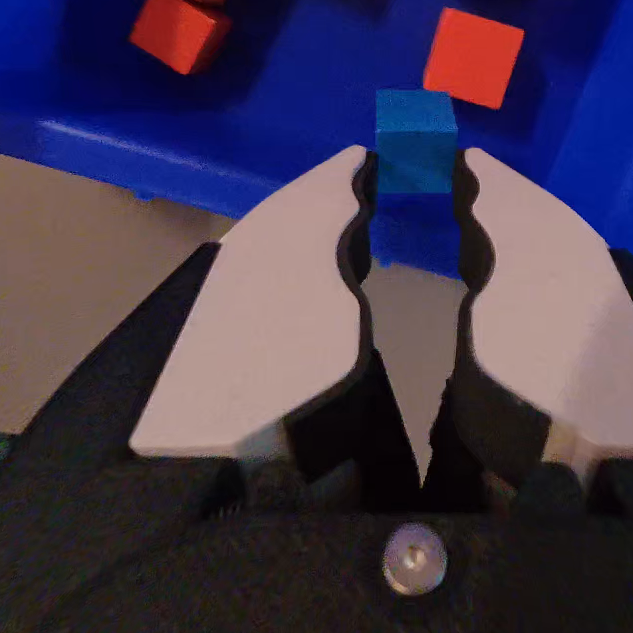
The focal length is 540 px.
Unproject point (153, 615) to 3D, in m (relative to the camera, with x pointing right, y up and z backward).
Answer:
(-0.013, -0.024, -0.057)

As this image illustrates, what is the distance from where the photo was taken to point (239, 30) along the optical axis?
0.176 metres

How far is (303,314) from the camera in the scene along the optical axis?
8.5 cm

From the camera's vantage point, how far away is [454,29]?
0.141m

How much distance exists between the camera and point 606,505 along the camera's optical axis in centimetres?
6.3

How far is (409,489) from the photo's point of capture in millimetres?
233

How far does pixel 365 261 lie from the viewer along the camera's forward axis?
10.8 cm

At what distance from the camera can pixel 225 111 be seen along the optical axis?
19.1cm

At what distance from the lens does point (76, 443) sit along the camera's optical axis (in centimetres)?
7.5

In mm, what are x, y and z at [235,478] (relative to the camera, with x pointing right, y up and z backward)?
(-8, -17, -72)

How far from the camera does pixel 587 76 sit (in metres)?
0.161

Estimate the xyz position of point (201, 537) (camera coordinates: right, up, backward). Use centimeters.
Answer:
(-1.0, -1.9, -6.1)
